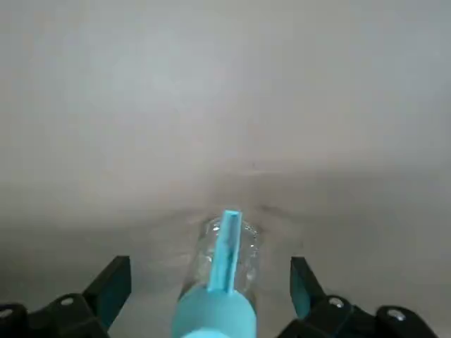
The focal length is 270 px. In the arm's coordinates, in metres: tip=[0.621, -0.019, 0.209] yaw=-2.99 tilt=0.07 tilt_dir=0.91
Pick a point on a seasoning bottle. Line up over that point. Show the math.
Seasoning bottle: pixel (220, 281)
Spot straight below the gripper: (231, 183)
Error right in the image ≈ -0.001 m
Error up in the image ≈ -0.047 m
Image right, in the arm's axes = (cos(yaw), sin(yaw)) = (cos(-2.99), sin(-2.99)) = (-0.989, -0.151)
Image up, in the arm's axes = (-sin(yaw), cos(yaw)) = (0.151, -0.989)
Move = error right × image right + error up × image up = -0.001 × (-0.989, -0.151) + (-0.047) × (0.151, -0.989) = (-0.006, 0.047) m
New position = tip + move = (0.621, -0.019) + (-0.006, 0.047) = (0.615, 0.028) m
Length of the move = √((-0.006)² + 0.047²) = 0.047 m
Lined up to begin with (within 0.02 m)? 0.047 ≥ 0.02, so no
